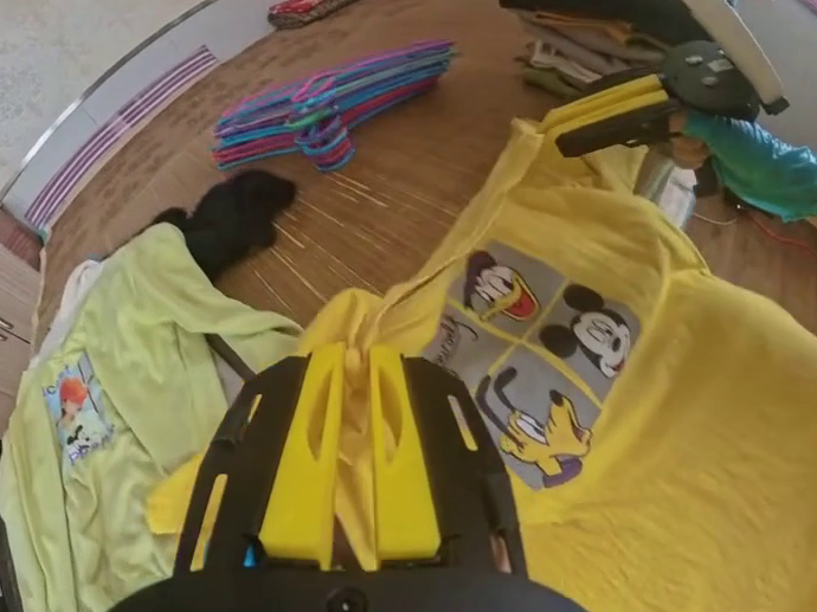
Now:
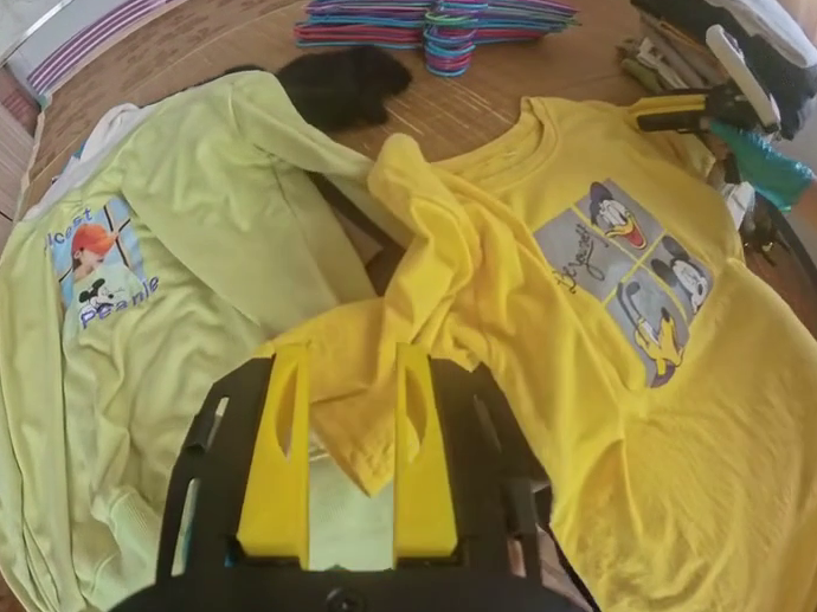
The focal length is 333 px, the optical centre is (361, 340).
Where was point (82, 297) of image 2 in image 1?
[69, 441]
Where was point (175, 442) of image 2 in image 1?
[125, 552]
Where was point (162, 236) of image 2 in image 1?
[109, 390]
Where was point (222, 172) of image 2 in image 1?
[137, 335]
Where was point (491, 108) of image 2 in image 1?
[370, 194]
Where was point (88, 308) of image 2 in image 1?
[73, 449]
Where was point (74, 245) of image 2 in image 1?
[60, 396]
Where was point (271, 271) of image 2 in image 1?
[170, 421]
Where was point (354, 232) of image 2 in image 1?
[228, 375]
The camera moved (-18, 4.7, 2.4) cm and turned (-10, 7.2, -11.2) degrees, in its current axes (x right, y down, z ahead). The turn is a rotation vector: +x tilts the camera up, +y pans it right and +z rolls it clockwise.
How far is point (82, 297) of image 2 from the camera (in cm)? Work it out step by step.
Match in image 1: (69, 441)
Lens distortion: too large to triangulate
Depth ≈ 30.6 cm
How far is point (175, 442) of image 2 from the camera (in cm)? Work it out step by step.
Match in image 1: (125, 552)
Lens distortion: too large to triangulate
Depth ≈ 24.1 cm
